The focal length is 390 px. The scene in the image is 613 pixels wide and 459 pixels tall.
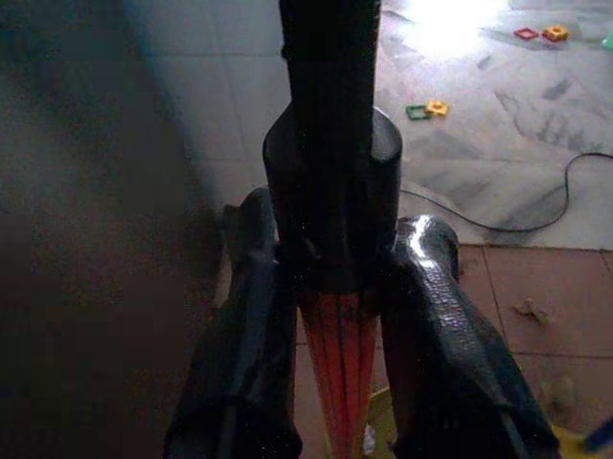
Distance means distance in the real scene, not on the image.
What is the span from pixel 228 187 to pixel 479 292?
0.619 metres

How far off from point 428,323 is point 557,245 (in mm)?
1057

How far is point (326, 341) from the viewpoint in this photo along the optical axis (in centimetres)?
10.3

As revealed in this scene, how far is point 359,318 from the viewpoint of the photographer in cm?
9.4

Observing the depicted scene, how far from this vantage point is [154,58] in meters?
0.638

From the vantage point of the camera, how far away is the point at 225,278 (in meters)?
0.882

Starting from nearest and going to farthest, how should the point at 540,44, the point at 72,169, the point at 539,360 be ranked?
1. the point at 72,169
2. the point at 539,360
3. the point at 540,44

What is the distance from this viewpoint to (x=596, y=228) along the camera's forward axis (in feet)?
3.186

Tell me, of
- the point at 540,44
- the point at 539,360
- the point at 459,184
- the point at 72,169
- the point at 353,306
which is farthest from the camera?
the point at 540,44

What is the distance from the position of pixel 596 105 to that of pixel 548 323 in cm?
83.5

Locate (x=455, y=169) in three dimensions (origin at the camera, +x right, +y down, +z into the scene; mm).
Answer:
(412, -168, 1108)

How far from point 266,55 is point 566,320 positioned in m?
0.819

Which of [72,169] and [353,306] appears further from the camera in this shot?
[72,169]

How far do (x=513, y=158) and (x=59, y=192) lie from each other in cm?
112.7

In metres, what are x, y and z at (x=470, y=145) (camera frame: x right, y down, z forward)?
(0.479, -0.248, 1.164)

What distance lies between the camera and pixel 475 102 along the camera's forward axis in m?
1.288

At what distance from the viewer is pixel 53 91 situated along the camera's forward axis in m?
0.396

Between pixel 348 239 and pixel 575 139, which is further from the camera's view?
pixel 575 139

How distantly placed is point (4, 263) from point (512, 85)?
148.3cm

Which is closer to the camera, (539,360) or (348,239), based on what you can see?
(348,239)

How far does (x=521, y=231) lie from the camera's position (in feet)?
3.193

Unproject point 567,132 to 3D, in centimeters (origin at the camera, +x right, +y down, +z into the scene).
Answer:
(78.3, -29.4, 118.5)

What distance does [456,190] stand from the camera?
3.478 feet
